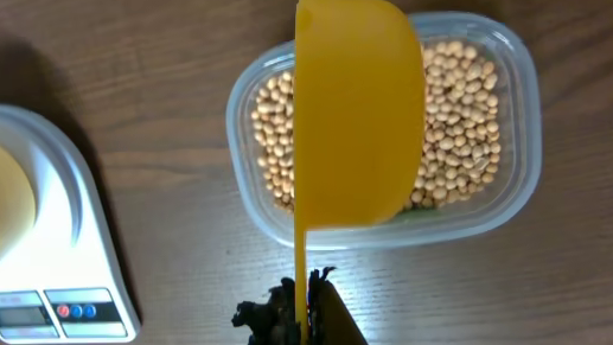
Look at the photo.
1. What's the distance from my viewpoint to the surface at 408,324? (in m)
approx. 0.308 m
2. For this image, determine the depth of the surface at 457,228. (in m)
approx. 0.210 m
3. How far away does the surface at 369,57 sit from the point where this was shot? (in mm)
approx. 90 mm
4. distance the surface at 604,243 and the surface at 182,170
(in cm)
approx. 31.1 cm
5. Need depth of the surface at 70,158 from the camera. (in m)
approx. 0.292 m
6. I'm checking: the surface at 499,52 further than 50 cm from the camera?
no
